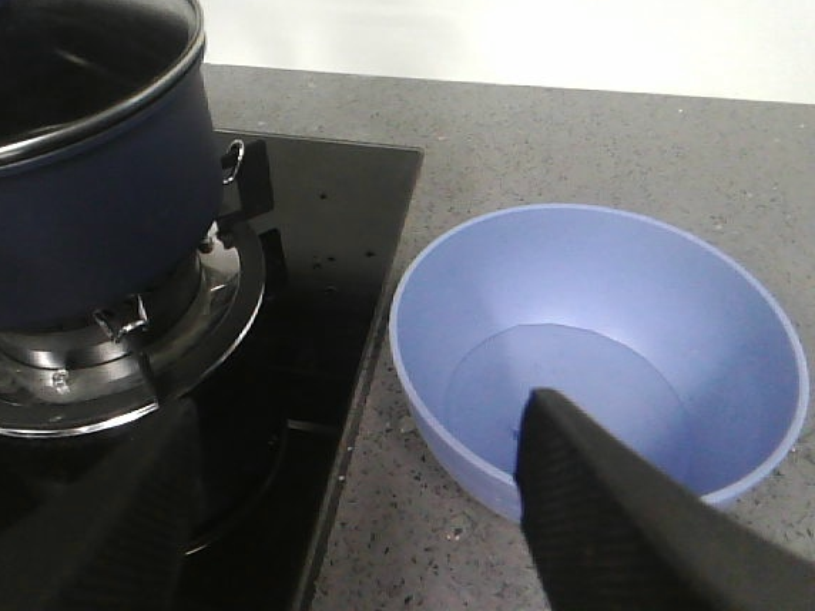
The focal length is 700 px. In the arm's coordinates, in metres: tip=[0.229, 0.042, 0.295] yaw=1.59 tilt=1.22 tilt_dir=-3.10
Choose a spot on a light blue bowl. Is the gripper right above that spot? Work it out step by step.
Light blue bowl: at (604, 305)
Going straight down, the gripper lands: below the picture
Error right in the picture ≈ 0.107 m
Error up in the picture ≈ 0.168 m
Picture right, in the arm's axes = (cos(yaw), sin(yaw)) = (cos(1.59), sin(1.59)) = (-0.019, 1.000)
Picture up, in the arm's axes = (-sin(yaw), cos(yaw)) = (-1.000, -0.019)
Move = error right × picture right + error up × picture up = 0.107 × (-0.019, 1.000) + 0.168 × (-1.000, -0.019) = (-0.170, 0.104) m
New position = tip + move = (0.229, 0.042) + (-0.170, 0.104) = (0.059, 0.146) m
Distance to move = √((-0.170)² + 0.104²) = 0.199 m
Lined up (within 0.02 m)? 0.199 ≥ 0.02, so no
